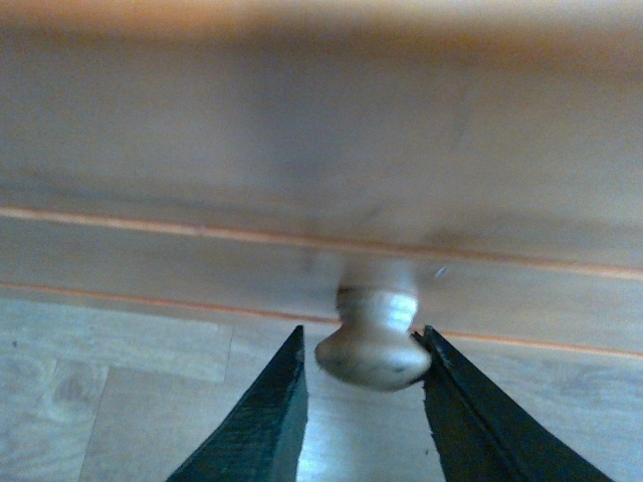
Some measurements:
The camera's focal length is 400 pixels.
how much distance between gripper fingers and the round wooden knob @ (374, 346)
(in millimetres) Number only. 24
